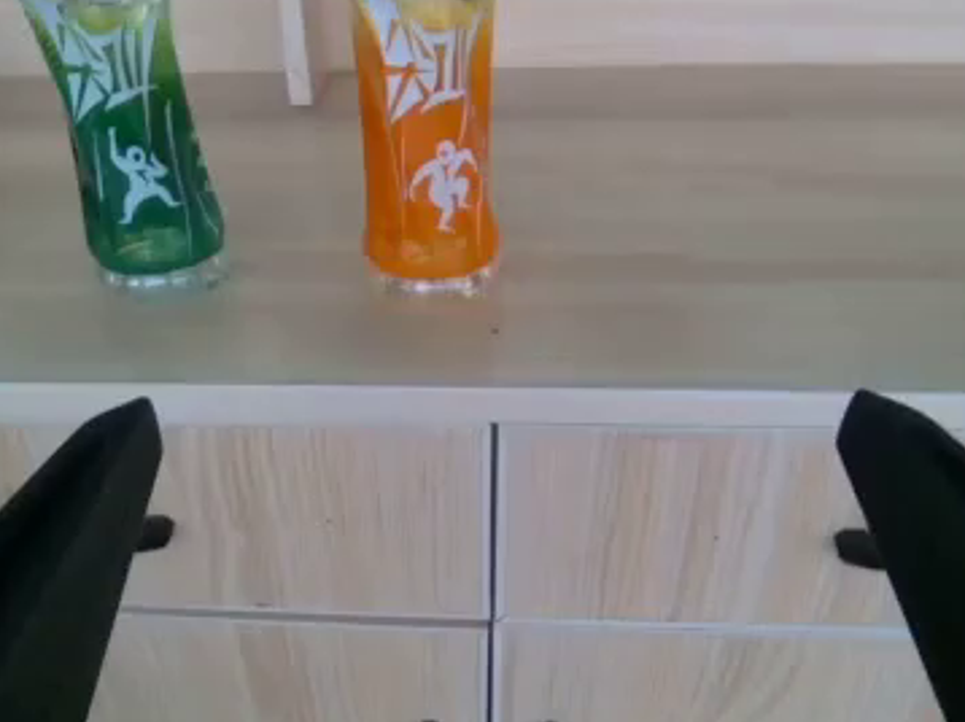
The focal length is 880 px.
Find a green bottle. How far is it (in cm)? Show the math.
Pixel: (136, 138)
Edges: (70, 139), (191, 112)
Size in pixels = √((191 - 70)² + (139 - 112)²) = 124 px
True size ≈ 5.6 cm
Distance from the camera = focal length × true size / size in pixels = 880 × 5.6 / 124 = 39.7 cm
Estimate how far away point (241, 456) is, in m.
0.396
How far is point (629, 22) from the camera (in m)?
0.712
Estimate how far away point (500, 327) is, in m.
0.424
